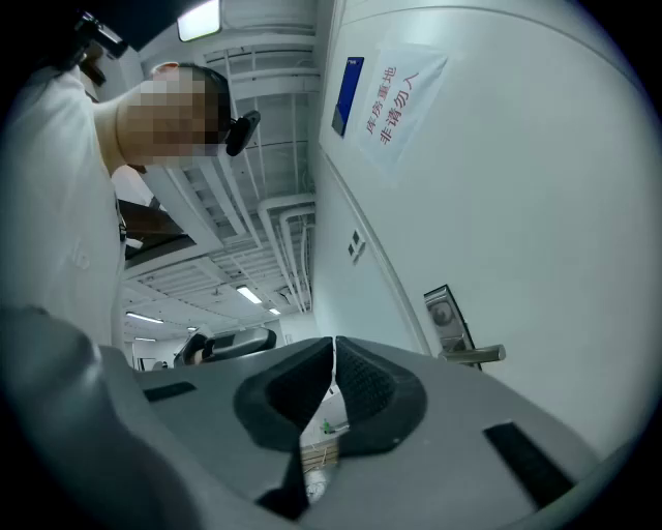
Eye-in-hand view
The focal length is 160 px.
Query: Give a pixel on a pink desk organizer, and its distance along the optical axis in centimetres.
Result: No pink desk organizer in this image
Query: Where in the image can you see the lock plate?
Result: (446, 318)
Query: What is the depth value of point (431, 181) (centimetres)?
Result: 25
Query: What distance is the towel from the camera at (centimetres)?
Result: Not in the image
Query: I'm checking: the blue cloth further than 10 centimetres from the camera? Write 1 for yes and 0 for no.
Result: Not visible
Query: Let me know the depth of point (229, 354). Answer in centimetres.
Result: 15
